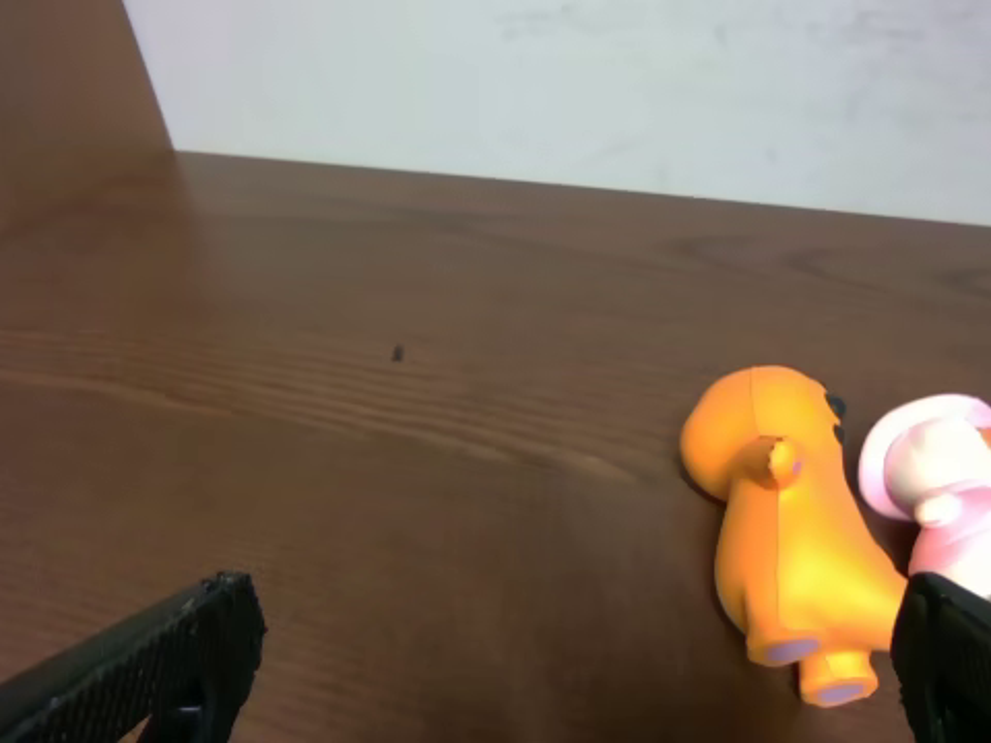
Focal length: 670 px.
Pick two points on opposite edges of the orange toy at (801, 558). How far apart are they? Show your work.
Physical size ≈ 13.3 cm
Edge pixels: (735, 372), (852, 701)
Apparent size = √((852 - 735)² + (701 - 372)²) = 349 px
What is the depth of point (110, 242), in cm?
51.9
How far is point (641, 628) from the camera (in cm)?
26.4
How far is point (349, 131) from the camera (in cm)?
63.0
